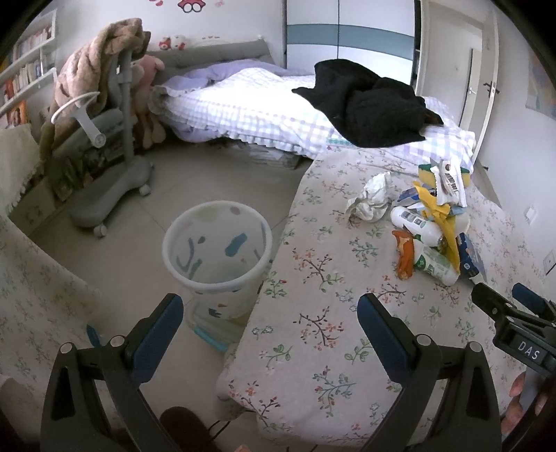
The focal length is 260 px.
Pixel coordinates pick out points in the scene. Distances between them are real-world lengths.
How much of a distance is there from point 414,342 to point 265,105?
32.75 inches

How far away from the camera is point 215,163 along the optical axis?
112.7 cm

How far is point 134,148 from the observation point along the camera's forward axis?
1.247 metres

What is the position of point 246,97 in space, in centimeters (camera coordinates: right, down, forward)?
(-10.4, -56.6, 75.6)

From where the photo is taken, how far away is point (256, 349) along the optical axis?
215mm

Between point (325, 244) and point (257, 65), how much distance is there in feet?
5.598

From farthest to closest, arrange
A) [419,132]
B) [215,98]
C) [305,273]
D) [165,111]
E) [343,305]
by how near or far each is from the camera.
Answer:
[165,111]
[215,98]
[419,132]
[305,273]
[343,305]

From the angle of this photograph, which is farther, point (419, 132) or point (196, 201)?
point (196, 201)

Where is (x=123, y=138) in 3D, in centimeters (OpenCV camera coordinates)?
(-80.5, -52.6, 88.3)

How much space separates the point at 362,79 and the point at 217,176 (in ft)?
2.717

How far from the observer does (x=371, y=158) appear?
46.2cm

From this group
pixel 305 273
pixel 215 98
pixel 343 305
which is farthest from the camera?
pixel 215 98

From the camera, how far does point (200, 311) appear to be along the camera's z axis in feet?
1.417

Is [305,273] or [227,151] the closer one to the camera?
[305,273]

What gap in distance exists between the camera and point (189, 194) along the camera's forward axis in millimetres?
934

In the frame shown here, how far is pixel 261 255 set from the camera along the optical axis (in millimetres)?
434

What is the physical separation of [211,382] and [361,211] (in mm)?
499

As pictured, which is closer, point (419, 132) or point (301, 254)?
point (301, 254)

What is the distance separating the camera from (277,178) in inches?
40.20

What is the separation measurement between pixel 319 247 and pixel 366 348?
159mm

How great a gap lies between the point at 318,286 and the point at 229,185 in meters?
0.813

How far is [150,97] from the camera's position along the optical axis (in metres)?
1.013

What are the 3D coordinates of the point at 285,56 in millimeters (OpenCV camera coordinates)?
(182, -2420, 2186)
